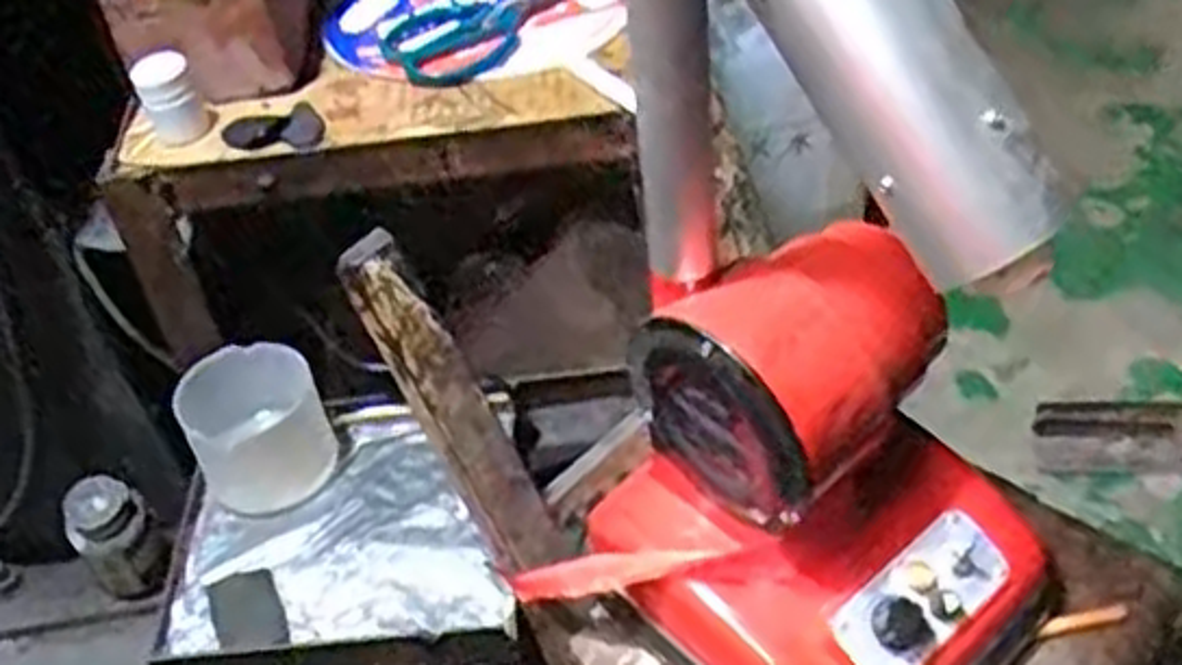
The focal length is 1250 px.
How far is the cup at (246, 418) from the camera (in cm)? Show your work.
Opposite edges: (223, 347), (292, 506)
Physical span ~ 11.8 cm
Apparent span = sqrt((292 - 223)**2 + (506 - 347)**2) = 173 px
Distance = focal length * physical span / apparent span = 1250 * 11.8 / 173 = 85.3 cm
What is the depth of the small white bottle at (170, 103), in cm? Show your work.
Opposite edges: (151, 53), (189, 142)
Physical span ~ 6.1 cm
Apparent span = sqrt((189 - 151)**2 + (142 - 53)**2) = 97 px
Distance = focal length * physical span / apparent span = 1250 * 6.1 / 97 = 78.6 cm
